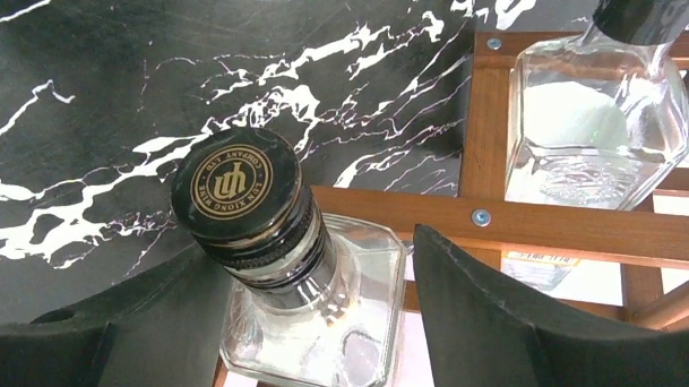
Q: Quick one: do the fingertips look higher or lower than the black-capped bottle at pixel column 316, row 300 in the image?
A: Higher.
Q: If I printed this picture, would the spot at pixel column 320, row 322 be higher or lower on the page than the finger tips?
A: Lower.
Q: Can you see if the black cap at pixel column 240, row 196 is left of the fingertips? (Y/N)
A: Y.
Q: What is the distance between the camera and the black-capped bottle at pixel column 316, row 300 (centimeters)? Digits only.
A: 13.7
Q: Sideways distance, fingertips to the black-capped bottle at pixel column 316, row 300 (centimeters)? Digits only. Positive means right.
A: -0.2
